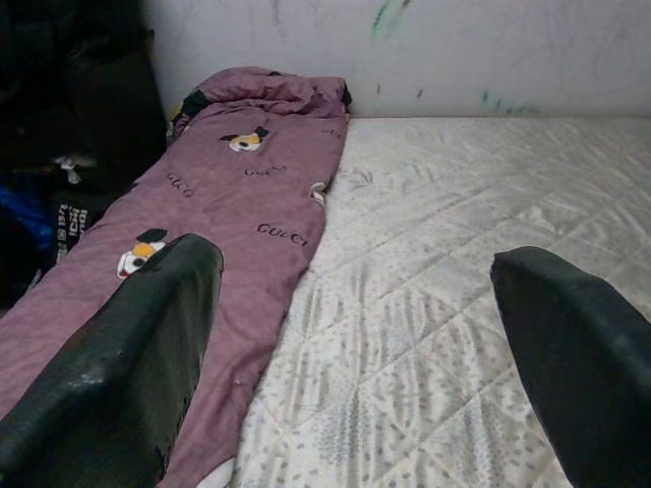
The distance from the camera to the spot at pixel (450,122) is 1201 mm.
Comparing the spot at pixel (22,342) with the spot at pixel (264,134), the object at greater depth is the spot at pixel (264,134).
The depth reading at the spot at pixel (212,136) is 1106 mm.
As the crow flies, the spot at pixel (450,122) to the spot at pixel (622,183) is 477 mm.
